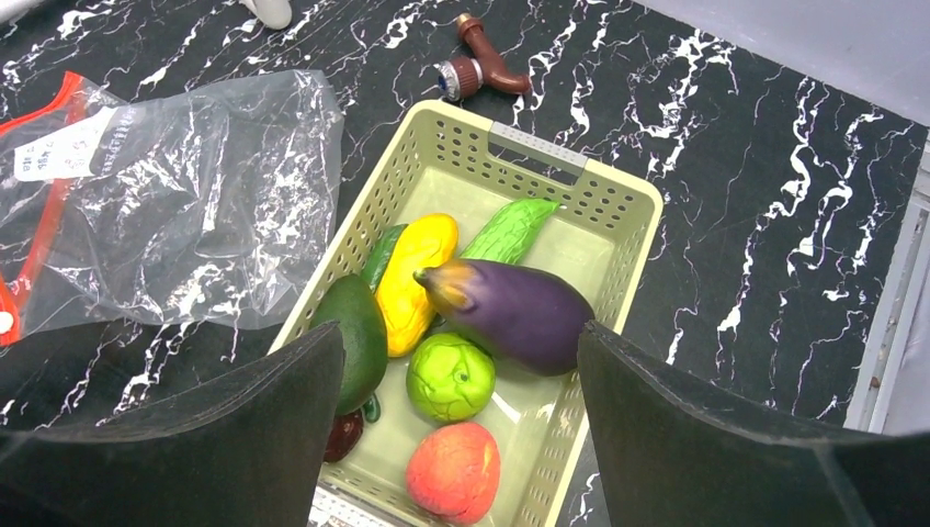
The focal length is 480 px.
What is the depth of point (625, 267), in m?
0.361
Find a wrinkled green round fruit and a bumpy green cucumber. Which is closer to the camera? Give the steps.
Wrinkled green round fruit: pixel (450, 372), depth ≈ 32.7 cm
Bumpy green cucumber: pixel (501, 244), depth ≈ 38.0 cm
Depths: 32.7 < 38.0
Closer to the camera: wrinkled green round fruit
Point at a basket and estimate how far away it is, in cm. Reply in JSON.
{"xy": [440, 175], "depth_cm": 44.8}
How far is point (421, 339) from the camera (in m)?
0.385
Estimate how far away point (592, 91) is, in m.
0.491
